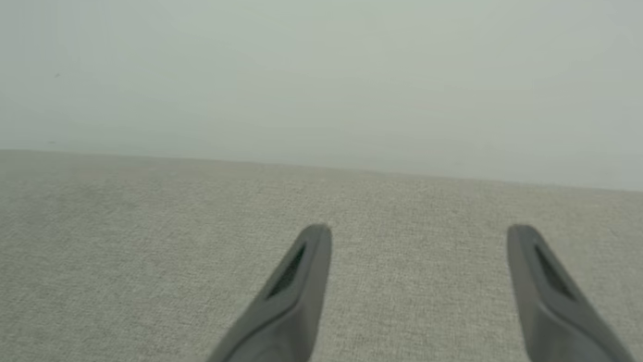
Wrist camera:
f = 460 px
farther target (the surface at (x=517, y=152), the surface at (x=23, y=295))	The surface at (x=517, y=152).
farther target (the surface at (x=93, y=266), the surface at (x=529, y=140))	The surface at (x=529, y=140).
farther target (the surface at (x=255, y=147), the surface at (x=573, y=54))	The surface at (x=255, y=147).
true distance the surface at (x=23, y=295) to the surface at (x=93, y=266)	44 mm.
